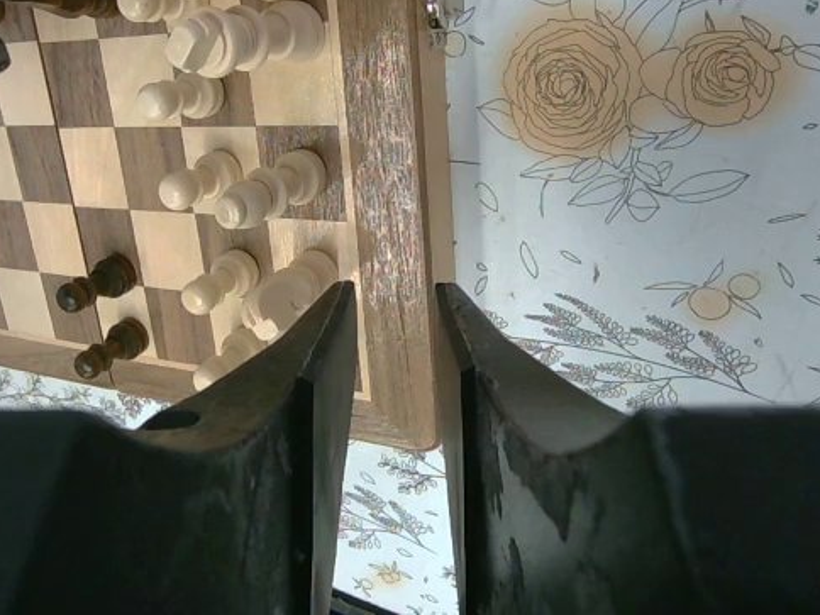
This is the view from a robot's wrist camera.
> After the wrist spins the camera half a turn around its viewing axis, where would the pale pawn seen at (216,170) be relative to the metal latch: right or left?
Right.
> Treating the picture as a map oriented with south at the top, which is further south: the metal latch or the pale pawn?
The metal latch.
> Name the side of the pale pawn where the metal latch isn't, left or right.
Left.
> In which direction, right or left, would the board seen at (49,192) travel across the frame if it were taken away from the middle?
Left.
